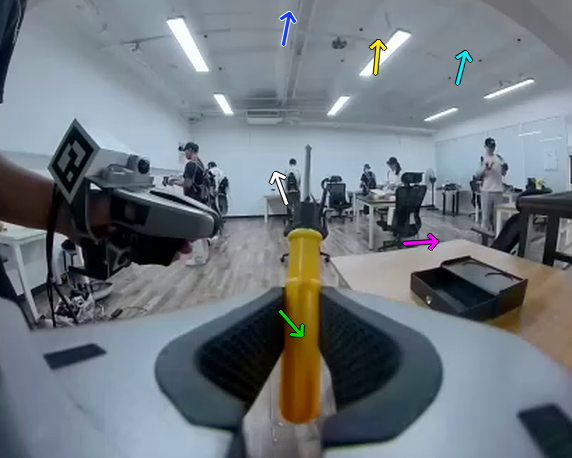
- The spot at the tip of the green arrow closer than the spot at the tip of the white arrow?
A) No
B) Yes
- B)
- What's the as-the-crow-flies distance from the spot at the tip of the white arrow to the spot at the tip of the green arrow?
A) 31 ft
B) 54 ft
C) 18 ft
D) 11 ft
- C)
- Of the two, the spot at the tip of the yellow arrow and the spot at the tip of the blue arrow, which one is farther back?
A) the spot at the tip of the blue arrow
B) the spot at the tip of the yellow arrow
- B)
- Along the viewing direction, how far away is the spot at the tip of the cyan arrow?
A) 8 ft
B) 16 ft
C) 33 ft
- A)
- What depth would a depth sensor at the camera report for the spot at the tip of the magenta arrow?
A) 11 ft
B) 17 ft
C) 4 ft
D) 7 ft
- A)
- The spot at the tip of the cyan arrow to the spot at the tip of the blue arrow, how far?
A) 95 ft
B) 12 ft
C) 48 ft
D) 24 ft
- B)
